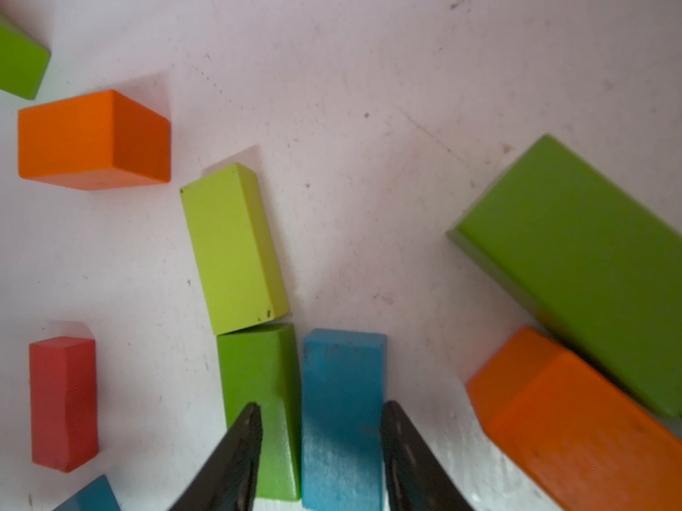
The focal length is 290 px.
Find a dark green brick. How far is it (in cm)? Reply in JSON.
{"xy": [607, 273], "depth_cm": 6.6}
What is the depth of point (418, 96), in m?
0.105
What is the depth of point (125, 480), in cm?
15.3
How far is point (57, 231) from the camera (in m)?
0.164
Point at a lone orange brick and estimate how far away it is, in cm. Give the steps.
Pixel: (91, 137)
Edge pixels: (18, 140), (170, 139)
Apparent span = sqrt((170 - 18)**2 + (140 - 139)**2) = 152 px
Actual span ~ 6.6 cm
Depth = focal length * actual span / apparent span = 290 * 6.6 / 152 = 12.6 cm
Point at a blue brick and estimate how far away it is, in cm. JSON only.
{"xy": [342, 399], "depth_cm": 10.3}
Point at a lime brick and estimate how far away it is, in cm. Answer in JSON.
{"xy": [234, 248], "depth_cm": 11.3}
